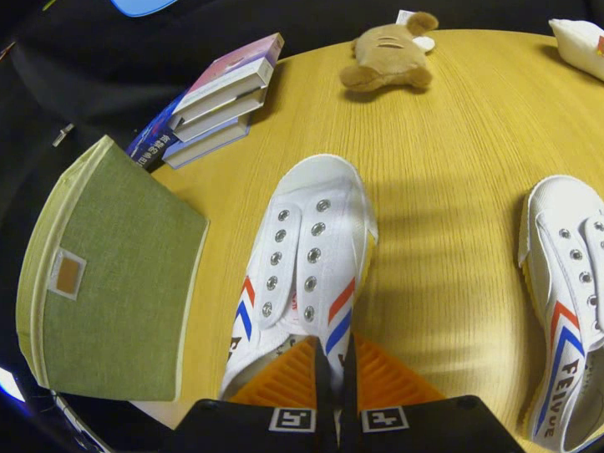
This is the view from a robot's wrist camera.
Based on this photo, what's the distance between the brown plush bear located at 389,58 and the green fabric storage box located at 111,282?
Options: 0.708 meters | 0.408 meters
0.408 meters
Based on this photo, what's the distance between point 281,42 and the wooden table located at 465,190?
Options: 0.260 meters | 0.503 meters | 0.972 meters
0.503 meters
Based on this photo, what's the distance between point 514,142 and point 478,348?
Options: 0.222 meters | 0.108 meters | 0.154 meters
0.222 meters
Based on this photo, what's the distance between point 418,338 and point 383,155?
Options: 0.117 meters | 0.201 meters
0.201 meters
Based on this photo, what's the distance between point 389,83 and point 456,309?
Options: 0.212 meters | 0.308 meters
0.308 meters
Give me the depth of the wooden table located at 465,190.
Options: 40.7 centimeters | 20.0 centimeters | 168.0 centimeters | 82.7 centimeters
20.0 centimeters
